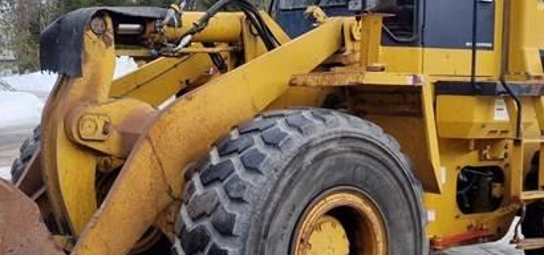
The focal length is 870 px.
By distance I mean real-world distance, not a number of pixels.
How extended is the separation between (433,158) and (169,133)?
1.49 meters

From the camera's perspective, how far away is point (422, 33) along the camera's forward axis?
4.85 meters

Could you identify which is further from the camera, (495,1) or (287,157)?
(495,1)

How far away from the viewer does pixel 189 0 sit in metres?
5.03

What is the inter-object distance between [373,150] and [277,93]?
1.74 ft

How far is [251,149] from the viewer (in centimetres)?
357

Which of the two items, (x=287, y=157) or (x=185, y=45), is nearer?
(x=287, y=157)

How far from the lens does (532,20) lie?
530 cm

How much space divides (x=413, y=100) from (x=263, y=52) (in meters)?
0.82

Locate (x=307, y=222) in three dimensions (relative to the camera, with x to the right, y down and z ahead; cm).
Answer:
(15, 40, 374)

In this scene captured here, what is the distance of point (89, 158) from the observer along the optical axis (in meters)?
3.87

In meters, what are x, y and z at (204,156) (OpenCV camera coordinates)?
(-0.30, 0.13, 3.81)

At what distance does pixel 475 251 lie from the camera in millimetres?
7287

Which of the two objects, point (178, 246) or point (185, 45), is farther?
point (185, 45)

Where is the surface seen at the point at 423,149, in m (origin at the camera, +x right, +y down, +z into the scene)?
(0.78, 0.11, 4.59)

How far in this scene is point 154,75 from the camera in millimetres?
4903

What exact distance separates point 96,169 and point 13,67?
106ft

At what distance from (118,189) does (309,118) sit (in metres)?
0.88

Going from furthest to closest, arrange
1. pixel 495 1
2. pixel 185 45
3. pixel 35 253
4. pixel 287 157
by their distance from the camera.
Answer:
pixel 495 1
pixel 185 45
pixel 287 157
pixel 35 253

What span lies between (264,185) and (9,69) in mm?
33001

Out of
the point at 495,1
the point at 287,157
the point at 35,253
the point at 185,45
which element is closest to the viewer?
the point at 35,253

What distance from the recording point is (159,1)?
128 feet

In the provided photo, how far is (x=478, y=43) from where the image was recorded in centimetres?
510
